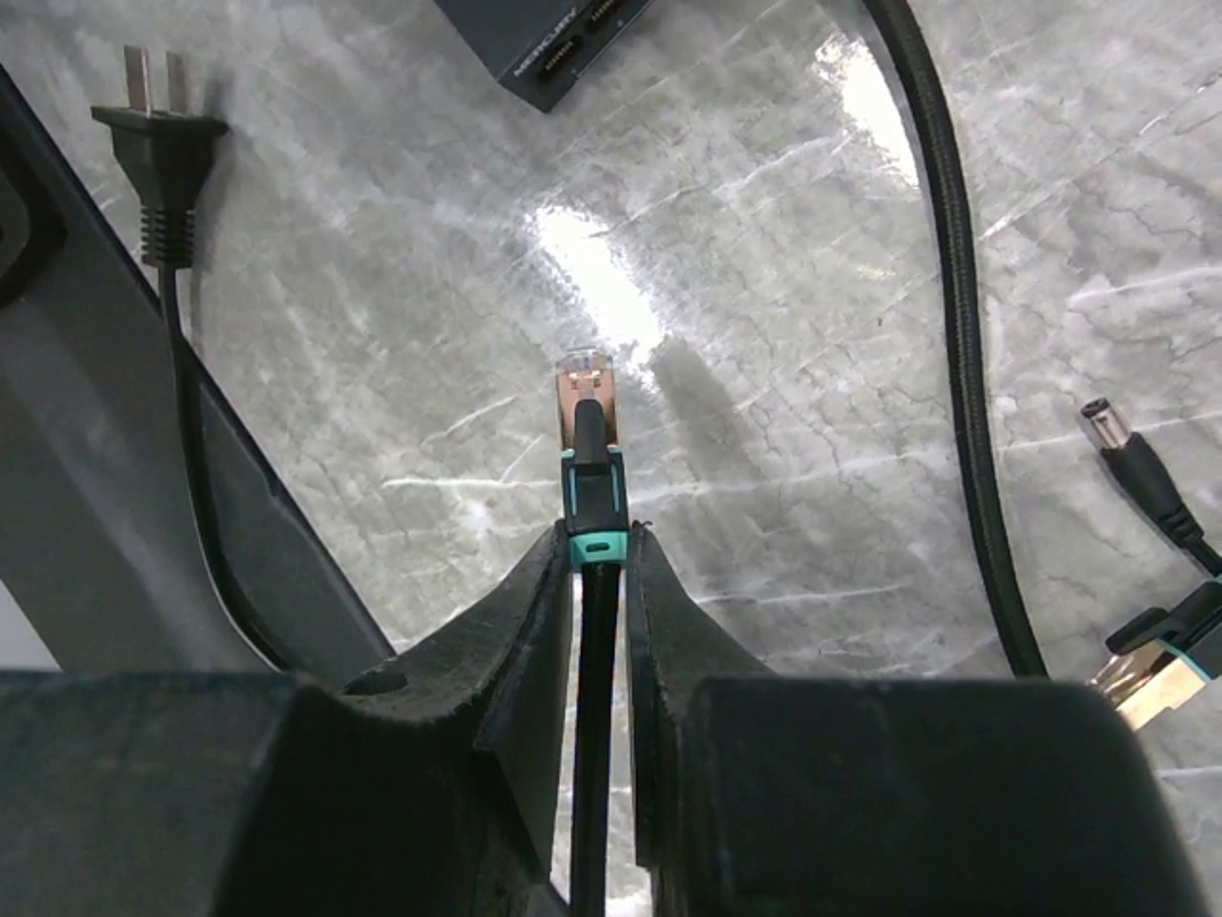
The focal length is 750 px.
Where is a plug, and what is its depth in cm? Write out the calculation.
Position in the image: (163, 144)
Edge pixels: (122, 168), (222, 134)
Size in the image = sqrt((222 - 122)^2 + (168 - 134)^2) = 106 px
True size ≈ 2.7 cm
Depth = focal length * true size / size in the image = 750 * 2.7 / 106 = 19.1 cm
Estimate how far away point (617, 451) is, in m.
0.14
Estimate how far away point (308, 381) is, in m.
0.22
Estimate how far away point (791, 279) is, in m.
0.17
